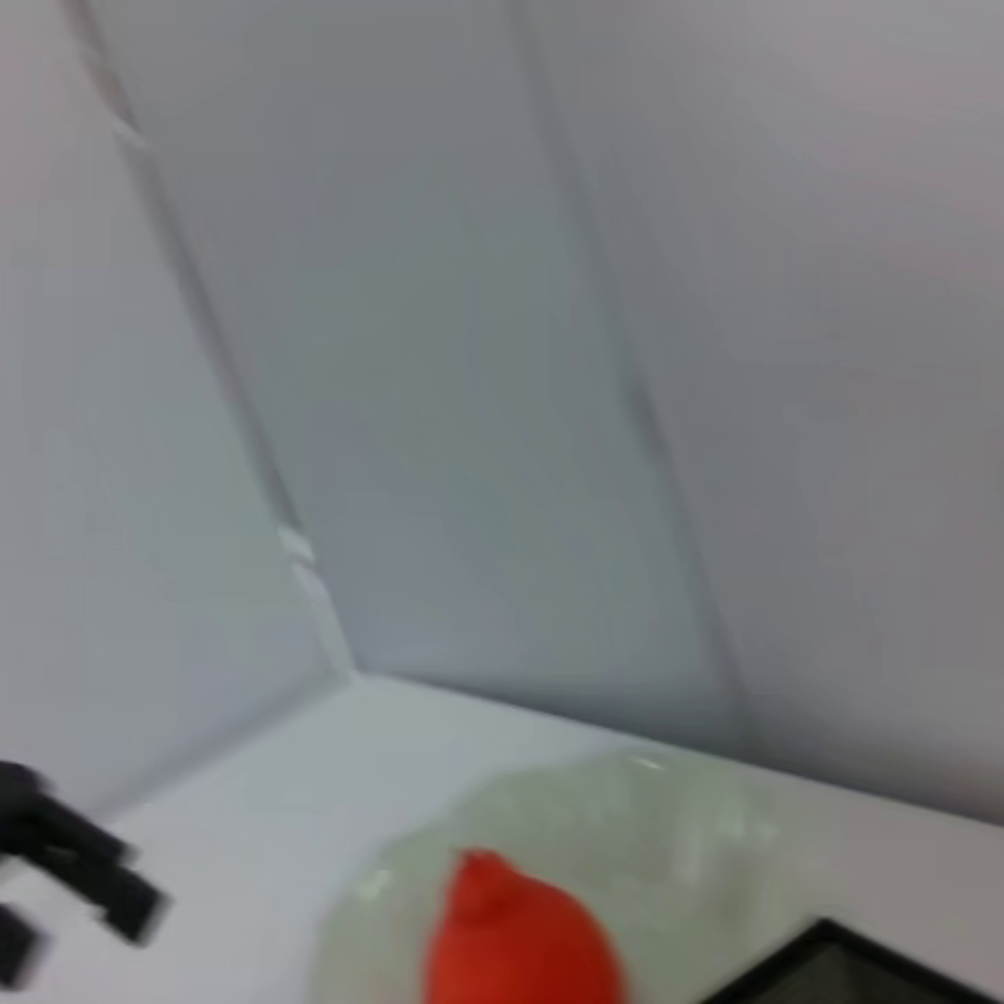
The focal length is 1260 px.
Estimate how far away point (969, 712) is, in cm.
58.5
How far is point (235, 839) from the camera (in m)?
0.806
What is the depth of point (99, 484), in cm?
95.0
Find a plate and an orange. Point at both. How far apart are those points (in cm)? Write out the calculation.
Plate: pixel (697, 839), depth ~ 61.1 cm
Orange: pixel (519, 944), depth ~ 49.5 cm
Gap in the image plane ~ 9.1 cm
Depth gap = 61.1 - 49.5 = 11.6 cm
Distance = sqrt(gap in the image plane**2 + depth gap**2) = sqrt(9.1**2 + 11.6**2) = 14.7 cm
